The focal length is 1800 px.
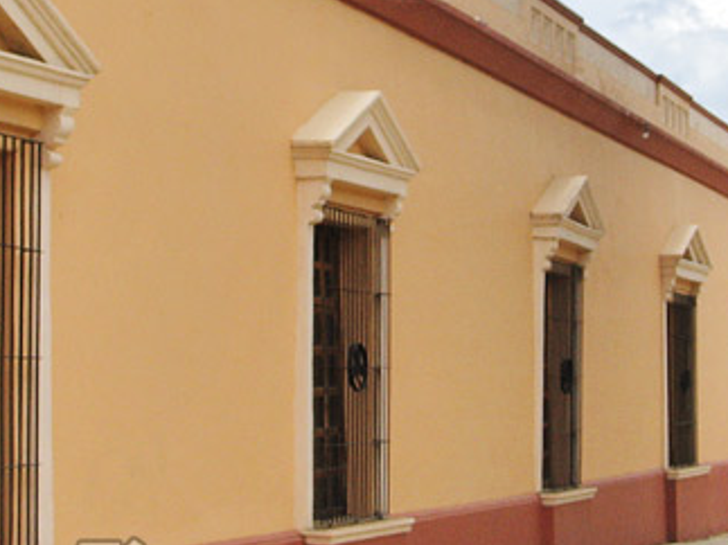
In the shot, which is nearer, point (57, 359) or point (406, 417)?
point (57, 359)

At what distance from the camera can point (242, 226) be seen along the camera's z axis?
10938 mm

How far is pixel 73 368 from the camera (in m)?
9.17

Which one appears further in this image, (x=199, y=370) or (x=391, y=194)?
(x=391, y=194)

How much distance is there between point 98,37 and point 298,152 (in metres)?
2.38

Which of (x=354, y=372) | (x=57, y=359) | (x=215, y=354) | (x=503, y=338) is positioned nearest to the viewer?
(x=57, y=359)

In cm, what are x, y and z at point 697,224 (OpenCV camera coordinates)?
(416, -60, 2225)

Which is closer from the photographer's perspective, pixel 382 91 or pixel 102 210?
pixel 102 210

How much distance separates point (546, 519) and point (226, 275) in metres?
6.37

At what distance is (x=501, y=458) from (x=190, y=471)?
5426 millimetres

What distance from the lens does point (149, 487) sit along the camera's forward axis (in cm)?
988

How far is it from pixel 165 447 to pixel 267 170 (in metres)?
2.05

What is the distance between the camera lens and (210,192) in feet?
34.7

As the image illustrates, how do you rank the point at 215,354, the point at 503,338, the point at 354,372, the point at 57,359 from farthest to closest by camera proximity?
the point at 503,338 > the point at 354,372 > the point at 215,354 > the point at 57,359

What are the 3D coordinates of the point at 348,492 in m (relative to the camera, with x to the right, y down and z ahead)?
(-0.10, 1.51, 12.55)

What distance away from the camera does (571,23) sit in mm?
18004

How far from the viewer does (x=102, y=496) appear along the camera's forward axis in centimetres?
946

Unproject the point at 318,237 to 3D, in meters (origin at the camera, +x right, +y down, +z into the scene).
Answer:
(-0.30, -0.24, 12.32)

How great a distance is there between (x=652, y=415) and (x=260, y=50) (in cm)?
1020

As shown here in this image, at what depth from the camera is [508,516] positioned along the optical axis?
50.1 ft

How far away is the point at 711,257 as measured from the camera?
22970 millimetres

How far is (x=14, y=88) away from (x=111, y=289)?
142cm

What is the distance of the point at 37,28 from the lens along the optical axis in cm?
869
